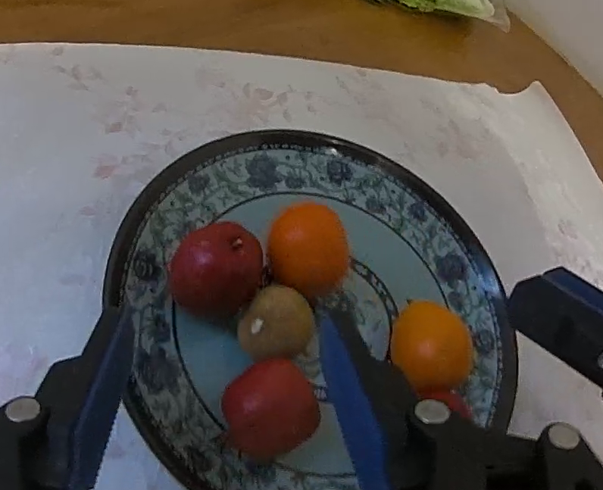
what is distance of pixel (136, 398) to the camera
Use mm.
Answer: 130 mm
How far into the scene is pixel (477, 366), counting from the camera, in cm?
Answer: 19.6 cm
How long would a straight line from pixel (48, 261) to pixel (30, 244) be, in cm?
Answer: 1.1 cm
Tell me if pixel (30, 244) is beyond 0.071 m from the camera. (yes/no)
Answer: yes
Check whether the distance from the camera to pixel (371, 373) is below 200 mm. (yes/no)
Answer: yes
